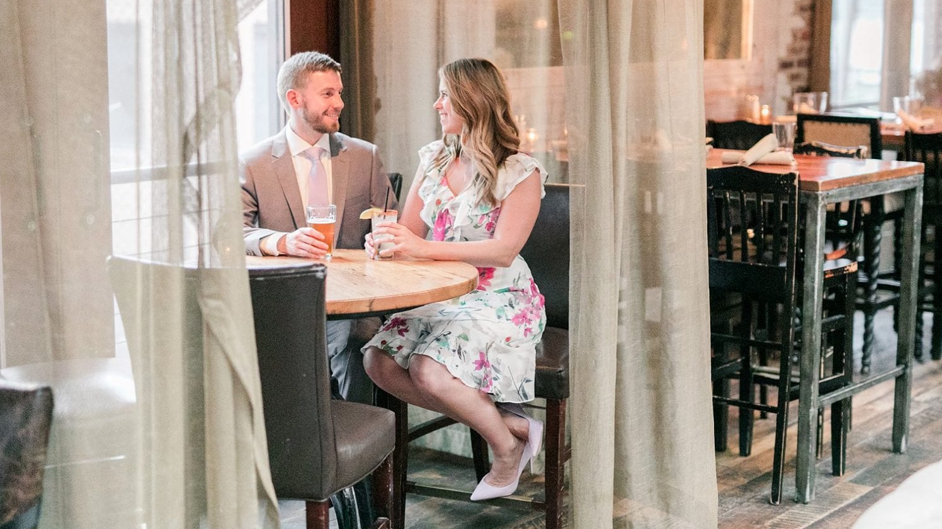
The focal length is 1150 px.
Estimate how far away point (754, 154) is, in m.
4.070
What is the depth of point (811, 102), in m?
6.398
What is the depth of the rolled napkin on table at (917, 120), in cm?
632.4
